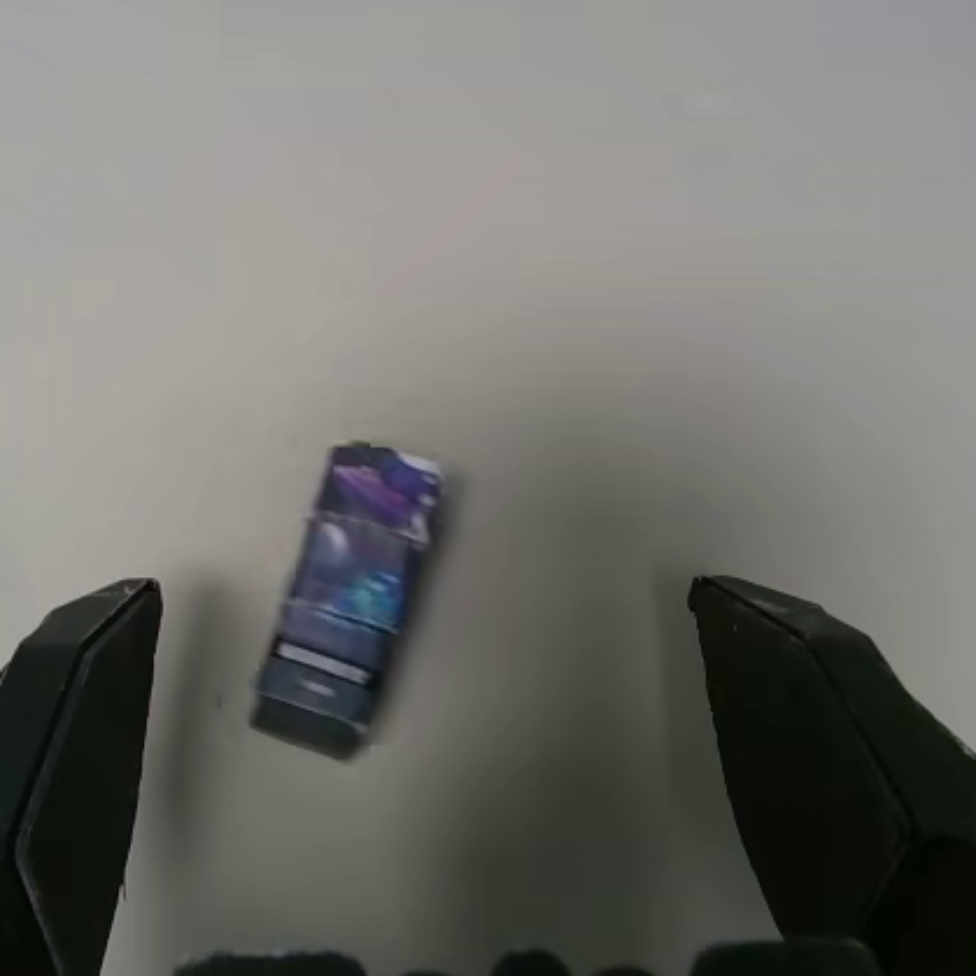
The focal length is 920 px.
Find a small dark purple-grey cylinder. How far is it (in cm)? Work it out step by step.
Position in the image: (350, 604)
Edges: (305, 749), (400, 452)
Size in pixels = √((400 − 305)² + (749 − 452)²) = 312 px
Physical size ≈ 4.6 cm
Depth = focal length × physical size ÷ size in pixels = 920 × 4.6 ÷ 312 = 13.6 cm
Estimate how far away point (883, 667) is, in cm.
9.3
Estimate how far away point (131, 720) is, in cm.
11.3
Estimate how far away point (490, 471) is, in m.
0.15
